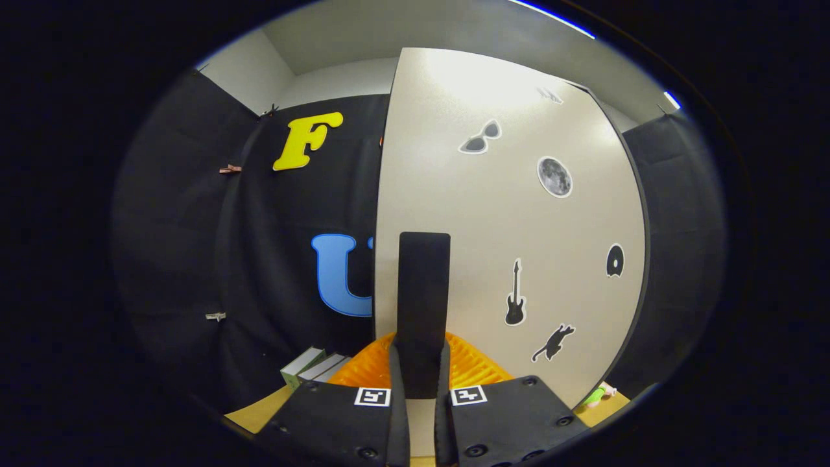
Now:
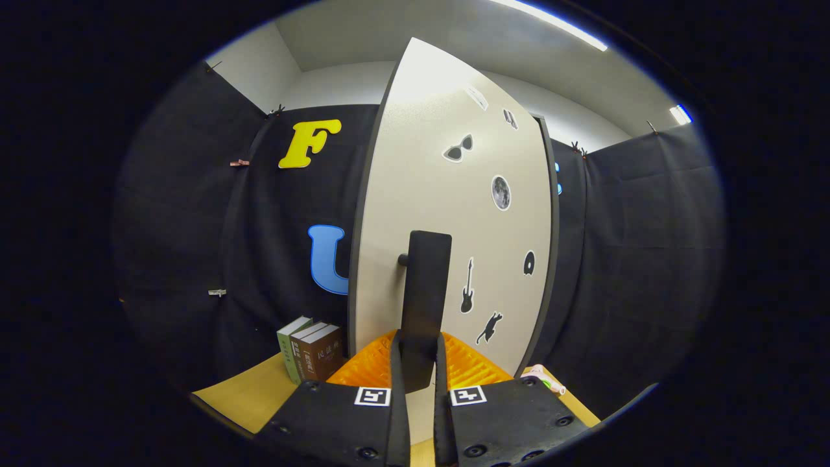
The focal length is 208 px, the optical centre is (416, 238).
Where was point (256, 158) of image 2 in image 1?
[248, 162]
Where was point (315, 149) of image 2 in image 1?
[314, 146]
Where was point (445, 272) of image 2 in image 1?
moved
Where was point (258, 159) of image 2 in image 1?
[251, 164]
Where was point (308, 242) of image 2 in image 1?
[312, 255]
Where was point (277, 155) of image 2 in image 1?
[272, 156]
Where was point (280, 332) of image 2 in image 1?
[285, 370]
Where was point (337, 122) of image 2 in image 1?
[338, 114]
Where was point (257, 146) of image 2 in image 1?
[249, 150]
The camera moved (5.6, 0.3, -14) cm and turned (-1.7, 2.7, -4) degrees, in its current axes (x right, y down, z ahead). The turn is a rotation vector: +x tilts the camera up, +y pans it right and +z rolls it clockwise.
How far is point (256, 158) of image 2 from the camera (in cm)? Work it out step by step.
Match in image 1: (248, 162)
Lens distortion: too large to triangulate
Depth by eye: about 78.9 cm
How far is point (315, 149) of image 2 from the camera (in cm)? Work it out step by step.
Match in image 1: (314, 146)
Lens distortion: too large to triangulate
Depth by eye: about 81.5 cm
